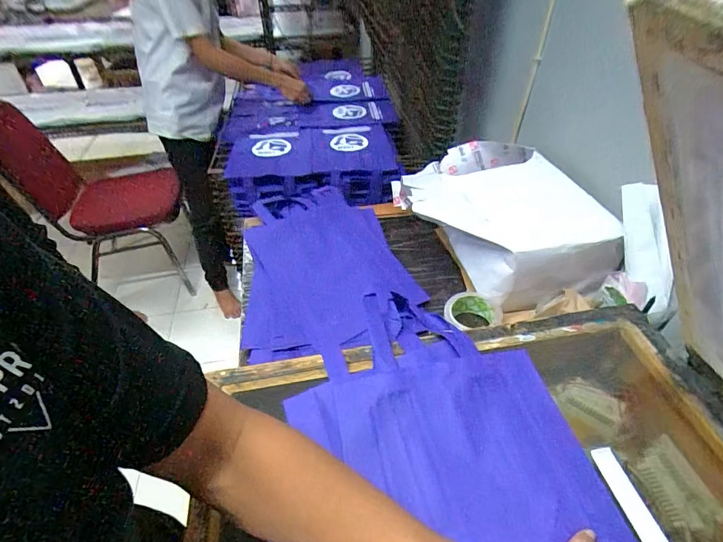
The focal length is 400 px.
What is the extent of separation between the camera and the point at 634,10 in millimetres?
194

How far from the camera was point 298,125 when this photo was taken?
54.50 inches

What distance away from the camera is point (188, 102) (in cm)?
136.1

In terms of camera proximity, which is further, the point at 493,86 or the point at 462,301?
the point at 493,86

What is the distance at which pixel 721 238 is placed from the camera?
0.258m

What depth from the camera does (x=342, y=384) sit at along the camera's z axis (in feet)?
1.554

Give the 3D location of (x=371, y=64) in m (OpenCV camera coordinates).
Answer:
(0.053, -1.115, 2.140)

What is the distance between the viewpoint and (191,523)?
0.370 metres

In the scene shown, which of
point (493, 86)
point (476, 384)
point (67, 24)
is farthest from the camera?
point (67, 24)

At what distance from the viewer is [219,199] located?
3.955 ft

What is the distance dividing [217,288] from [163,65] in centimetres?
92.1

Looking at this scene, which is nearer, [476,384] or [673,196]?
[673,196]

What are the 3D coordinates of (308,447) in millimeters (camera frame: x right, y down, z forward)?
(-42, 140, 315)

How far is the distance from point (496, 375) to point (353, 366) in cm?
17.6

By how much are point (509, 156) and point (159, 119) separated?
1.120 metres

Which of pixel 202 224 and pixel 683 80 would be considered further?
pixel 202 224

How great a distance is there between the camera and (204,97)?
1362mm

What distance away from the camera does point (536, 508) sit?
387 millimetres

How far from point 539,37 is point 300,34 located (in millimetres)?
2127

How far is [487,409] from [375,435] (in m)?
0.131

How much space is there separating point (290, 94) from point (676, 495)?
4.897ft

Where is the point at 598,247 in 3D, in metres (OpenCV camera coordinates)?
(0.406, -0.041, 0.678)

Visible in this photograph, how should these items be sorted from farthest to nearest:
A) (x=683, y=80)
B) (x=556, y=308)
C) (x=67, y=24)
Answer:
(x=67, y=24) → (x=556, y=308) → (x=683, y=80)
